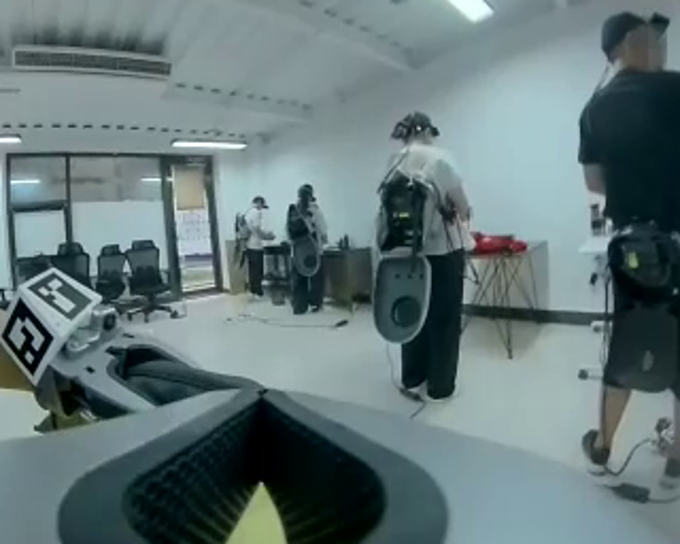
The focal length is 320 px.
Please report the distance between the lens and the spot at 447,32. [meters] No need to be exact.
2.9 m
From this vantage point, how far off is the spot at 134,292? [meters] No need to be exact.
3.9 m
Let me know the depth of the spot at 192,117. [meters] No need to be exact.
4.0 m
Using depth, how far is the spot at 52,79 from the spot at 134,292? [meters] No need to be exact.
3.0 m
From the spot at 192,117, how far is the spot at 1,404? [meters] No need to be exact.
4.2 m
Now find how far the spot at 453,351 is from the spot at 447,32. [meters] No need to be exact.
3.1 m
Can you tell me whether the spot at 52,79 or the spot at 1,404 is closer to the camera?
the spot at 1,404
